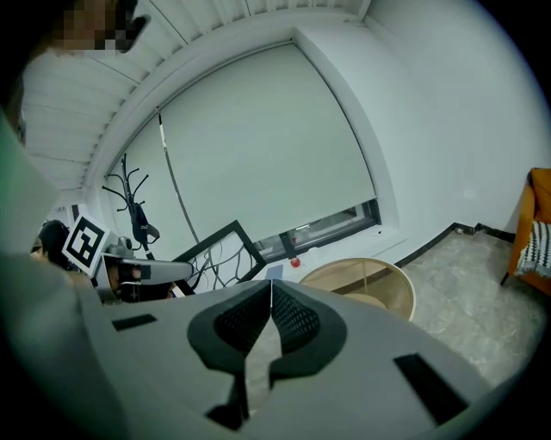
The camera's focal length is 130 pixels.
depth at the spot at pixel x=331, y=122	88.7 cm
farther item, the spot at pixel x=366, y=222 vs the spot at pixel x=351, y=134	the spot at pixel x=366, y=222
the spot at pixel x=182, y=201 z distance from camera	112.6 cm
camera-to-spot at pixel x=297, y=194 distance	101.9 cm
